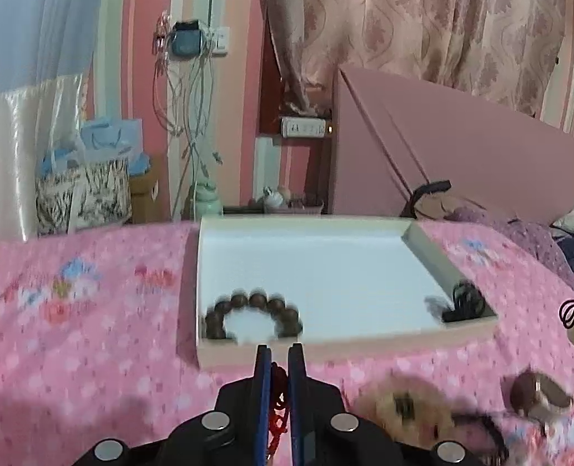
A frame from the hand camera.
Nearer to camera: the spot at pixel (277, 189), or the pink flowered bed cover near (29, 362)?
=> The pink flowered bed cover near (29, 362)
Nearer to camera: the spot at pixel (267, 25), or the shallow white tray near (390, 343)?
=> The shallow white tray near (390, 343)
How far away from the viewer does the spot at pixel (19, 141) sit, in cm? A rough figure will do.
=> 43 centimetres
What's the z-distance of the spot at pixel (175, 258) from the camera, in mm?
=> 424 millimetres
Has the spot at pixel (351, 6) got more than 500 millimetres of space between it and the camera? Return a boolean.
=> True
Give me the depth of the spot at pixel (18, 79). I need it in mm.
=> 397 millimetres
